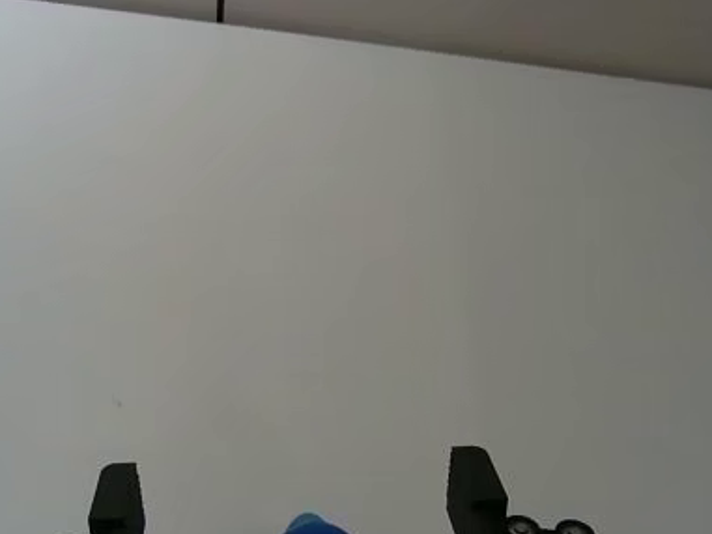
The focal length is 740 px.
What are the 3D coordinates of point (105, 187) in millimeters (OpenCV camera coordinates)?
(-113, -36, 323)

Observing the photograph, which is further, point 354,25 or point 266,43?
point 354,25

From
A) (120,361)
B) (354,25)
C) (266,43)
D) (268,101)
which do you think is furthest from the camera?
(354,25)

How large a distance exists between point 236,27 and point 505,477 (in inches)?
12.46

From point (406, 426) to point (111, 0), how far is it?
1.104 ft

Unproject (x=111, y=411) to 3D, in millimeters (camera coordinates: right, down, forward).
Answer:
(-82, 49, 239)

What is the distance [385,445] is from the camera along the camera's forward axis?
0.822ft

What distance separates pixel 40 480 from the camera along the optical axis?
0.705ft

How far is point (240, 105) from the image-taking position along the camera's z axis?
38.8cm

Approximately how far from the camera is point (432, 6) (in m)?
0.459

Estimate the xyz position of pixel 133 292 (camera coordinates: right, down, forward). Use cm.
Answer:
(-8.7, 1.0, 28.0)

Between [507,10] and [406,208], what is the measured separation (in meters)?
0.183

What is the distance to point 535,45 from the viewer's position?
1.568 ft

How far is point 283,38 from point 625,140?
0.205 meters

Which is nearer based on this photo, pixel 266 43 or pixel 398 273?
pixel 398 273

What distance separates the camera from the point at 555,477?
0.254 meters

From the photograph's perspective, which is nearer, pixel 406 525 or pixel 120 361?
pixel 406 525

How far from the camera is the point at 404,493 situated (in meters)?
0.238

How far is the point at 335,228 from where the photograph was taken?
331mm

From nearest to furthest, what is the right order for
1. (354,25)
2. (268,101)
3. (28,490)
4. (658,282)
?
1. (28,490)
2. (658,282)
3. (268,101)
4. (354,25)

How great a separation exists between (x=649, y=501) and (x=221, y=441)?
0.473 feet

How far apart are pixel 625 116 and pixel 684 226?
96 mm

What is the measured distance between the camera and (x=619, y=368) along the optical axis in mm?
299
